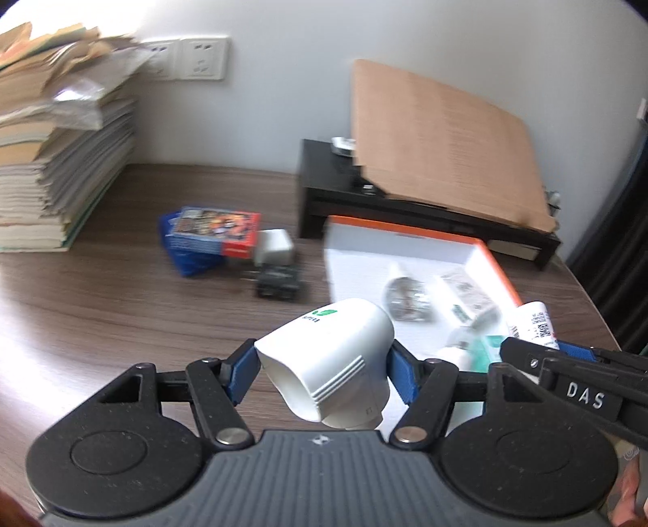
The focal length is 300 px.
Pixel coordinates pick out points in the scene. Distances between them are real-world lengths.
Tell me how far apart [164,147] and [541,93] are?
79.1 cm

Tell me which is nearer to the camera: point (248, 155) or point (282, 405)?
point (282, 405)

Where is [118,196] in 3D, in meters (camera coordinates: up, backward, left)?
(0.130, -0.395, 0.331)

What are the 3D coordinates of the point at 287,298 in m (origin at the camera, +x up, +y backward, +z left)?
(-0.023, -0.315, 0.037)

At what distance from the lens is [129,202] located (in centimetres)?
38.7

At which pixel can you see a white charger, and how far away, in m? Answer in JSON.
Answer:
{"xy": [276, 247], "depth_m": 0.331}

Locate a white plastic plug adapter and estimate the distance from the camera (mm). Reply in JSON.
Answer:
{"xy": [328, 365], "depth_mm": 107}

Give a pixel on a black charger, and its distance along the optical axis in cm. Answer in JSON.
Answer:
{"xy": [280, 282], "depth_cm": 30.2}

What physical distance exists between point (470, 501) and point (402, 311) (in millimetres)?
278

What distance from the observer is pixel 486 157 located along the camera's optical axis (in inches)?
16.58

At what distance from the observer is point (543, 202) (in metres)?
0.438

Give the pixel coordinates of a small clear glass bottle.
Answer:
(407, 294)

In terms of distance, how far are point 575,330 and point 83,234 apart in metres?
0.780

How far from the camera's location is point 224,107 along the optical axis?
1.480 feet

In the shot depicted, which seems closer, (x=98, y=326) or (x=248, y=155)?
(x=98, y=326)

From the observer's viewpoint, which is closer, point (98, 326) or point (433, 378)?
point (433, 378)

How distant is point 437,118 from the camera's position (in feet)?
1.358

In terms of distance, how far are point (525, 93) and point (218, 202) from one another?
0.641 metres

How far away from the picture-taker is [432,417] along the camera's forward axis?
66 millimetres

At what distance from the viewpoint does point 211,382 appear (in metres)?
0.086

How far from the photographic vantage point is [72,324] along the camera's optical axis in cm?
22.5
